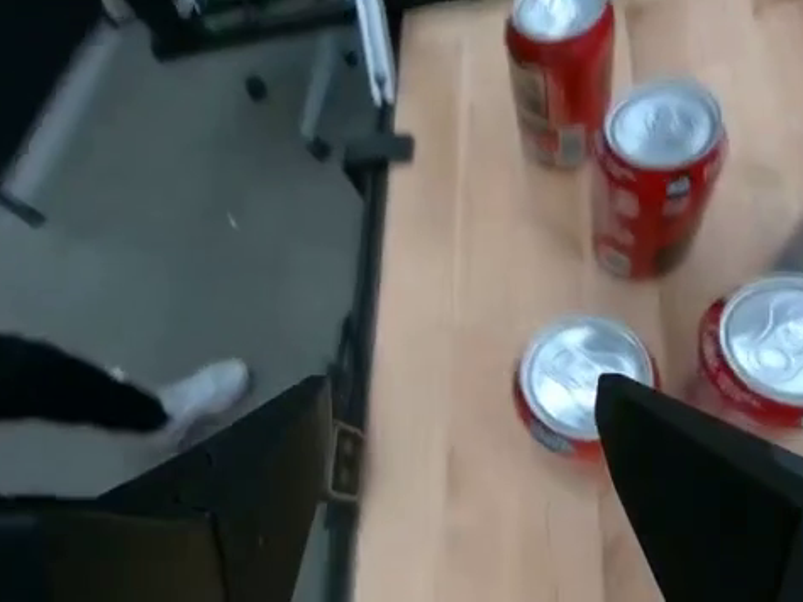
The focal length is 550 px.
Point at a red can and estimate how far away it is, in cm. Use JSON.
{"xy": [788, 333], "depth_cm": 21.7}
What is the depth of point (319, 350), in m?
1.36
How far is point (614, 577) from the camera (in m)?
0.30
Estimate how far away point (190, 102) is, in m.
1.88
